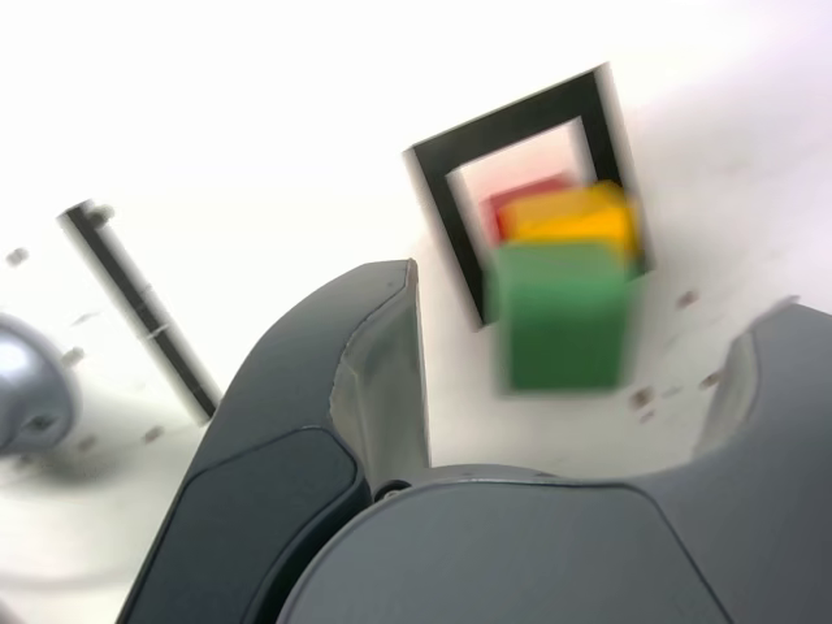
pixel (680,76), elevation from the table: 0.0cm
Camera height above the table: 25.9cm
